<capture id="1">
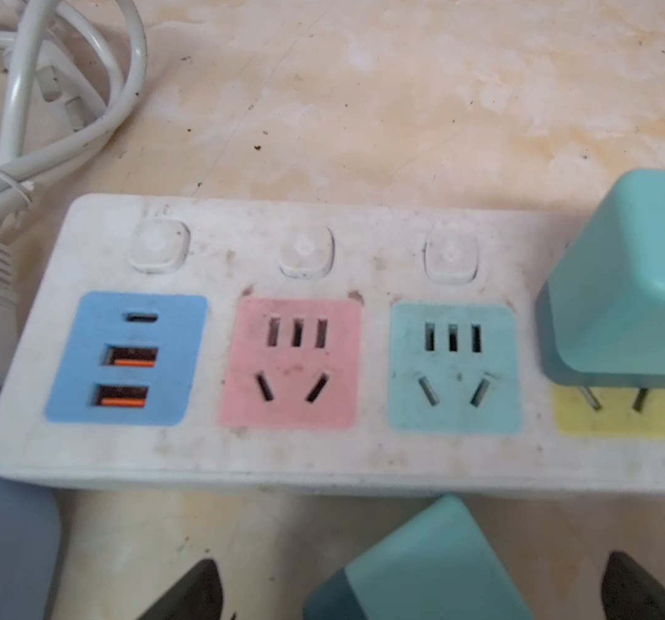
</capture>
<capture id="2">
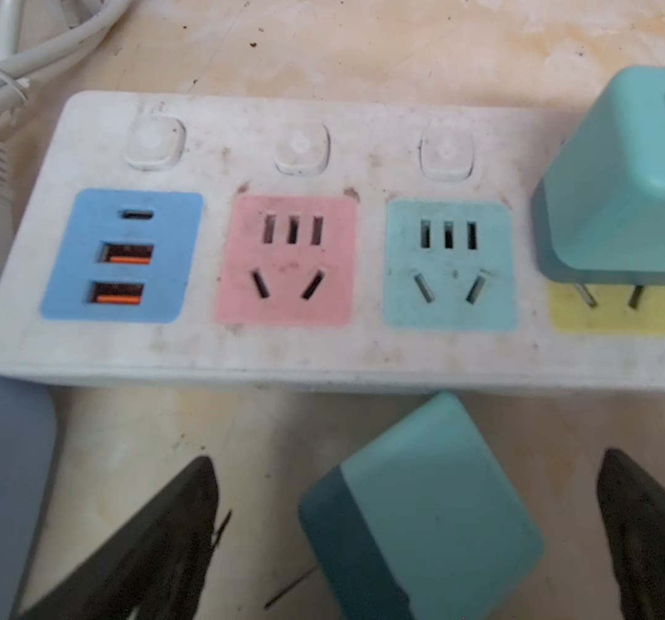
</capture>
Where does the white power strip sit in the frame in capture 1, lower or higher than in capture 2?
Lower.

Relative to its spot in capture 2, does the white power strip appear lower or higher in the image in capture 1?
Lower.

